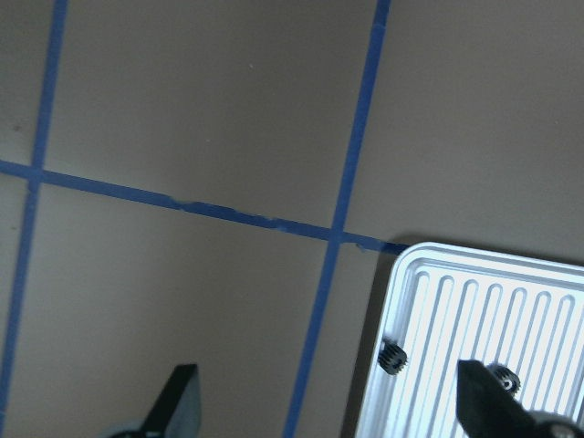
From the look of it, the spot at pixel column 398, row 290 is 34.2 centimetres from the camera.
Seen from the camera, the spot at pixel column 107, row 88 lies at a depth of 32.5 centimetres.
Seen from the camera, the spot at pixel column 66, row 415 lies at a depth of 35.7 centimetres.
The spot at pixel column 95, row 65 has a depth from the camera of 32.3 centimetres.
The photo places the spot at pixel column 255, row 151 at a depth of 33.2 centimetres.
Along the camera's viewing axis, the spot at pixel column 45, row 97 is 32.5 centimetres out.
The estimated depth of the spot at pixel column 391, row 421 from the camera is 35.7 centimetres.
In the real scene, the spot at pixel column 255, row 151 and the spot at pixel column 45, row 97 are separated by 16.6 centimetres, point to point.
